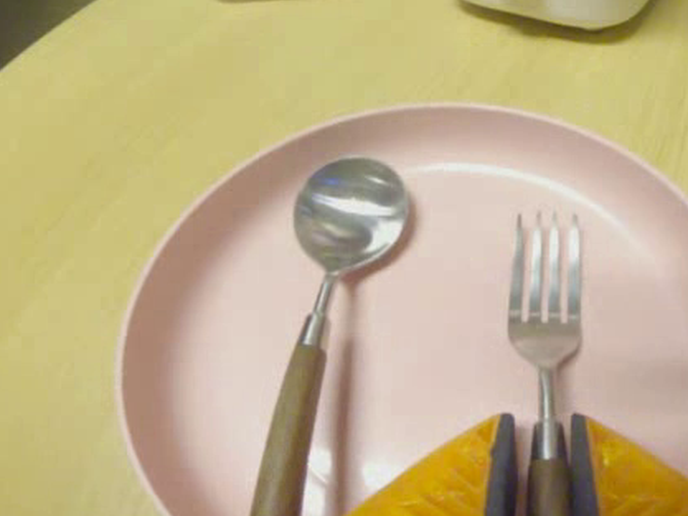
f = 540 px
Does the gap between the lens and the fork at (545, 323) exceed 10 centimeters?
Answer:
Yep.
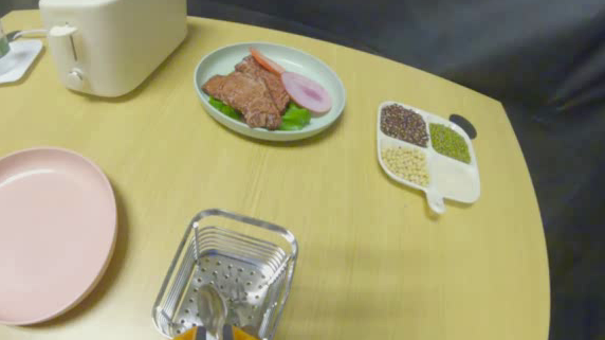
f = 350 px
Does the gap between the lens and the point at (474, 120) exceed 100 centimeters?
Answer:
Nope.
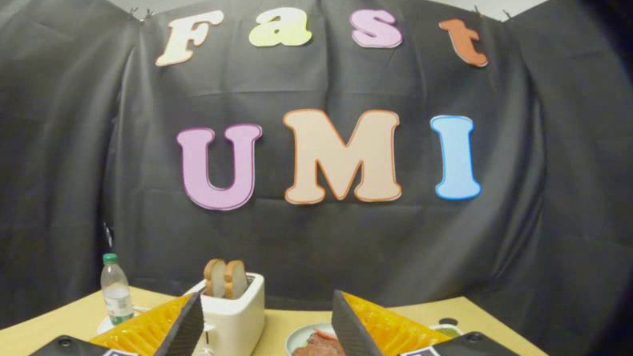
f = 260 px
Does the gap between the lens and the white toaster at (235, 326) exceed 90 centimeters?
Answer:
Nope.
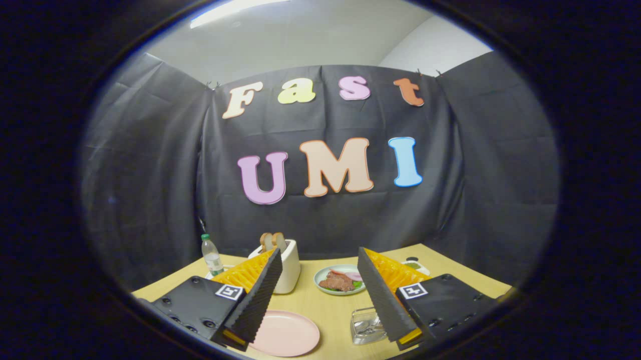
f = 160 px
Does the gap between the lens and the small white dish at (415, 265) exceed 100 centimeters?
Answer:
Nope.
